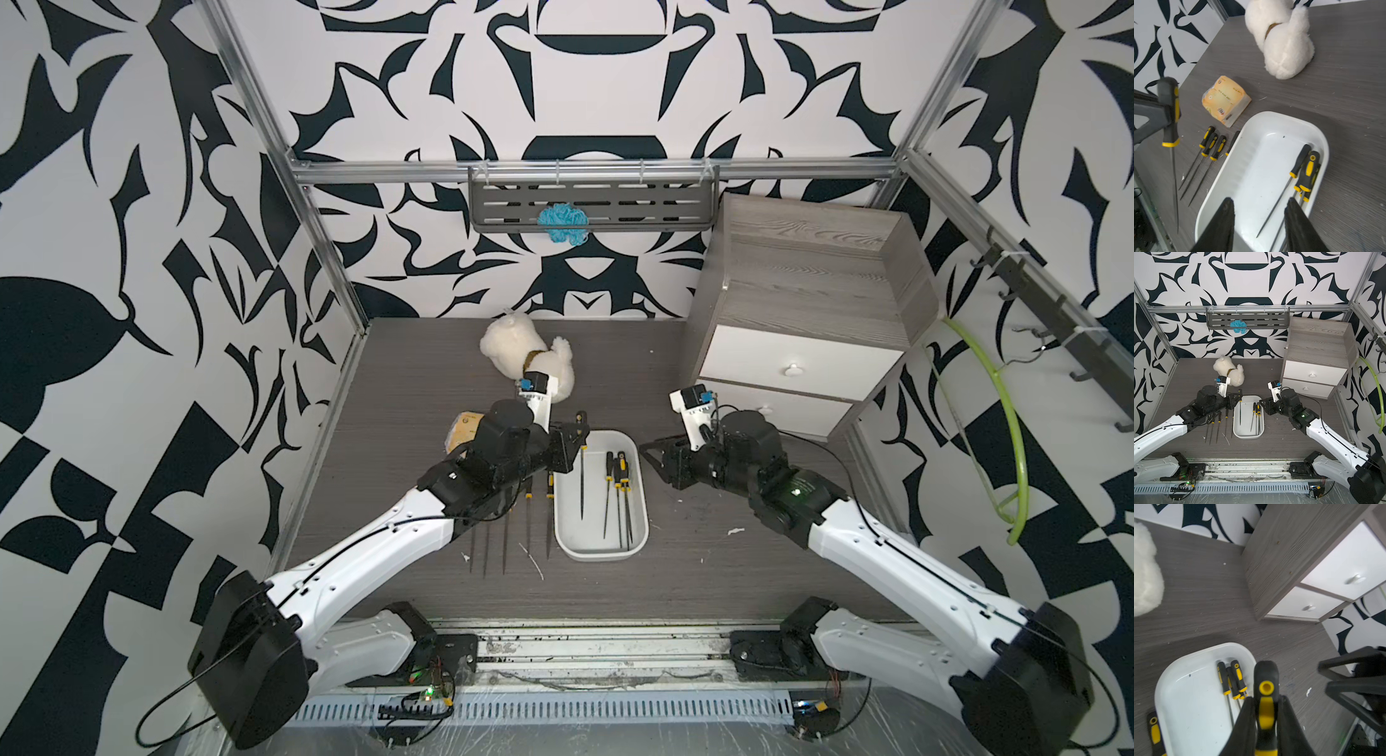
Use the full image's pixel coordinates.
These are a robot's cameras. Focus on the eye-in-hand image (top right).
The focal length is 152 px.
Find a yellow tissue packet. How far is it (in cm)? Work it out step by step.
Pixel: (1225, 100)
Endpoints: (1212, 116), (1238, 84)
Apparent size = sqrt((1238 - 1212)**2 + (116 - 84)**2) = 41 px
Physical size ~ 10.4 cm
Depth = focal length * physical size / apparent size = 152 * 10.4 / 41 = 38.6 cm
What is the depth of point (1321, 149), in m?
0.251
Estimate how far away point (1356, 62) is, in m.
0.326
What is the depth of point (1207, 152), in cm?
39.7
